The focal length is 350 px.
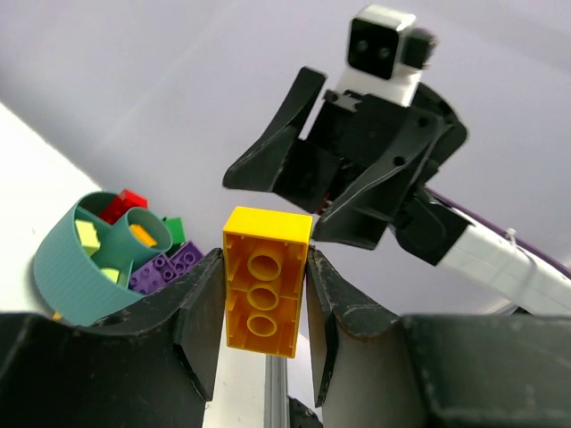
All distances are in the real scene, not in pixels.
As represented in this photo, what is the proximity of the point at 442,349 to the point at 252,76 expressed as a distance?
23.02 inches

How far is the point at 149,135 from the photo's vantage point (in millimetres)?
595

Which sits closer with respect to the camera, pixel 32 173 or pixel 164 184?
pixel 32 173

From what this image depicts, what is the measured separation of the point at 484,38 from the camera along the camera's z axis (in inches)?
21.10

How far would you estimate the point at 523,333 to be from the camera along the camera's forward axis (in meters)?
0.033

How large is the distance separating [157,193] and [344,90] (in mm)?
451

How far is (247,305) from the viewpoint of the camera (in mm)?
147

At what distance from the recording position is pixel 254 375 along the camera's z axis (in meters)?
0.574

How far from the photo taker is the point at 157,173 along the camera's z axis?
62.1 centimetres

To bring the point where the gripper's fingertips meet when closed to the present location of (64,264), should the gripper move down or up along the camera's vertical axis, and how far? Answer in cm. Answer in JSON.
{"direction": "down", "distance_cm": 2.9}

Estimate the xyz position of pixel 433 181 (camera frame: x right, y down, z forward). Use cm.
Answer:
(27.6, -6.4, 62.4)

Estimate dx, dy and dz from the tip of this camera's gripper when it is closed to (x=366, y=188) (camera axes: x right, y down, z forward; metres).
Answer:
(0.058, -0.034, 0.062)

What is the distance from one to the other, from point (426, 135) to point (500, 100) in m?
0.461

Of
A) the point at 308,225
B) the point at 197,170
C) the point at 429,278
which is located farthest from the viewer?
the point at 429,278

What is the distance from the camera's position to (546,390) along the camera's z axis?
0.097 feet

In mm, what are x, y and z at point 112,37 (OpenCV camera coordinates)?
(-256, -278, 534)

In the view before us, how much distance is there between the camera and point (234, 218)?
136mm

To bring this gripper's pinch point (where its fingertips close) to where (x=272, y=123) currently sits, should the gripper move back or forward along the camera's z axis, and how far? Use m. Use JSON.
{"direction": "forward", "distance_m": 0.101}

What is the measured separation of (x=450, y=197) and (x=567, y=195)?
0.733 ft

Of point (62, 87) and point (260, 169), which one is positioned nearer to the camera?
point (260, 169)

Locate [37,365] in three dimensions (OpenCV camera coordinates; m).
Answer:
(-0.026, 0.016, 0.037)

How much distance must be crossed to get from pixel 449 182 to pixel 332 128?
435mm

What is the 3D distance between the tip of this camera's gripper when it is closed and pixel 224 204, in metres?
0.509

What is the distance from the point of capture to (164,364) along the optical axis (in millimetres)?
65

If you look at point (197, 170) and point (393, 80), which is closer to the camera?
point (393, 80)

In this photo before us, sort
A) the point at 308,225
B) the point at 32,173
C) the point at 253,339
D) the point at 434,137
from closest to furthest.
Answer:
1. the point at 308,225
2. the point at 253,339
3. the point at 434,137
4. the point at 32,173
